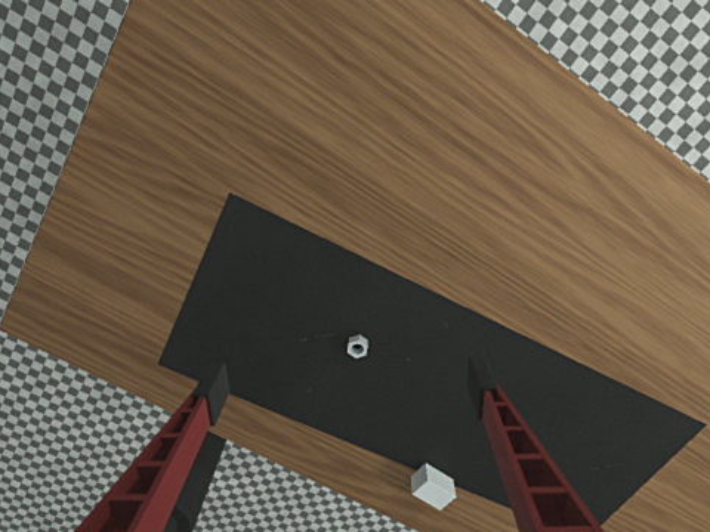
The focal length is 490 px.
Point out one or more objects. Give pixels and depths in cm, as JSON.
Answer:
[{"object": "block", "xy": [432, 486], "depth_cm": 54.4}, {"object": "nut", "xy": [357, 350], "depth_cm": 49.9}]

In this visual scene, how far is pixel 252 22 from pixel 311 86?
0.064m

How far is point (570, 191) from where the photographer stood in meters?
0.428

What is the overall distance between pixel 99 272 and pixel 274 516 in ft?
4.934

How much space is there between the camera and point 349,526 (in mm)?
1716

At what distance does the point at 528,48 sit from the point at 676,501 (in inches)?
21.82

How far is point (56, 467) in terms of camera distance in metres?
1.643

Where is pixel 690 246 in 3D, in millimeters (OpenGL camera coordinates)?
(310, 19, -445)

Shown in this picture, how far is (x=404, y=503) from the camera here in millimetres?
592

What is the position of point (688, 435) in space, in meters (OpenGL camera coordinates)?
(0.371, -0.188, -0.535)

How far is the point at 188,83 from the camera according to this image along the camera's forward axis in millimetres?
403

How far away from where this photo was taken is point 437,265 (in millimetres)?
462

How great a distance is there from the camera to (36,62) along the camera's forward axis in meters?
1.125

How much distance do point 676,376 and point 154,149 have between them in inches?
22.05

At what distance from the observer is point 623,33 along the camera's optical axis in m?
1.054
